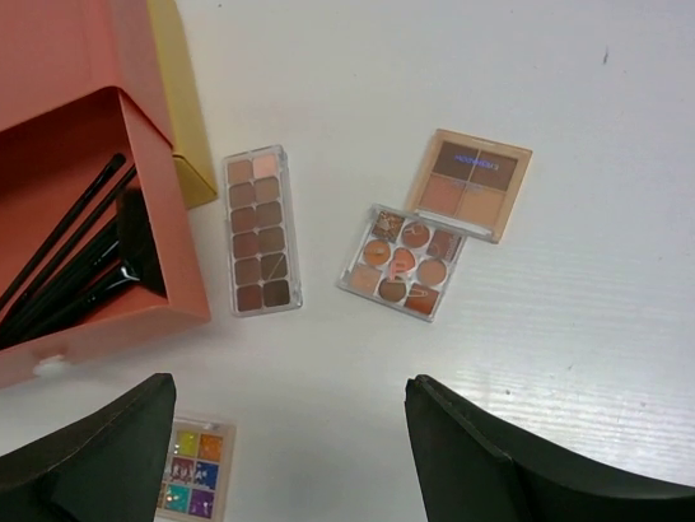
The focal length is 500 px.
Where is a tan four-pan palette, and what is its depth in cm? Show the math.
Position in the image: (470, 185)
Opposite edges: (420, 163), (516, 198)
Size in pixels = sqrt((516 - 420)**2 + (198 - 163)**2) = 102 px
Physical size ~ 7.1 cm
Depth = focal length * physical size / size in pixels = 500 * 7.1 / 102 = 34.8 cm
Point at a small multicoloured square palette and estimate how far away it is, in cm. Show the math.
Position in the image: (194, 470)
Opposite edges: (188, 521), (204, 422)
Size in pixels = sqrt((204 - 188)**2 + (521 - 422)**2) = 100 px
Physical size ~ 7.0 cm
Depth = focal length * physical size / size in pixels = 500 * 7.0 / 100 = 35.0 cm
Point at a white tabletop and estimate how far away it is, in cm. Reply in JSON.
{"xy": [595, 383], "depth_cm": 30.8}
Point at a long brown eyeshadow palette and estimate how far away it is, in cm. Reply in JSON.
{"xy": [260, 229], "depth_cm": 38.2}
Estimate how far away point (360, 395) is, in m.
0.342
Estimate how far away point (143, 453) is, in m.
0.118
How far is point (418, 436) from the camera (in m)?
0.137
